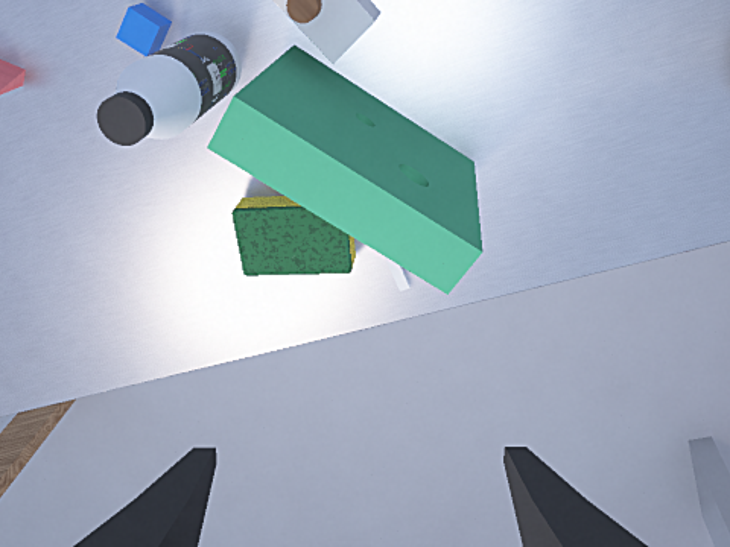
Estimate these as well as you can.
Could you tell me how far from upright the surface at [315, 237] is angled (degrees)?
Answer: 90°.
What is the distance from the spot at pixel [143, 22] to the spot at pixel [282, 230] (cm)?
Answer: 19.4 centimeters.
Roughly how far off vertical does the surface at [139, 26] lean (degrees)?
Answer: 89°.
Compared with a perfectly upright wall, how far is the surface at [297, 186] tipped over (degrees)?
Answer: 90°.
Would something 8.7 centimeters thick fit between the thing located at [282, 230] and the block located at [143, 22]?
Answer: Yes.
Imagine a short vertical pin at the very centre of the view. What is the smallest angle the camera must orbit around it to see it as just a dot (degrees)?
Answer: 29°.
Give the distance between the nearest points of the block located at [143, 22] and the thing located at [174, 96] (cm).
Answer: 1.4 centimeters.
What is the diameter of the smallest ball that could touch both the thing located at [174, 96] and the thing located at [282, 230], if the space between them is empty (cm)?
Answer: 8.9 centimeters.
